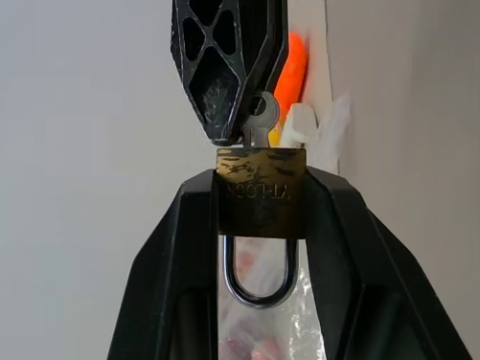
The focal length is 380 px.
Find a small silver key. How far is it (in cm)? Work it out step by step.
Location: (259, 126)
Edges: (252, 145), (271, 94)
Size in the image = sqrt((271 - 252)^2 + (145 - 94)^2) = 54 px
True size: about 1.4 cm
Distance = focal length * true size / size in the image = 380 * 1.4 / 54 = 9.9 cm
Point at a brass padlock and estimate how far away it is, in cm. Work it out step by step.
Location: (261, 179)
Edges: (259, 237), (261, 148)
Size in the image = sqrt((261 - 259)^2 + (237 - 148)^2) = 89 px
True size: about 2.2 cm
Distance = focal length * true size / size in the image = 380 * 2.2 / 89 = 9.4 cm
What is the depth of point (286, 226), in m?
0.093
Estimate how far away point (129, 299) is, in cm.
6.2
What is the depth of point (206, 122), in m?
0.096
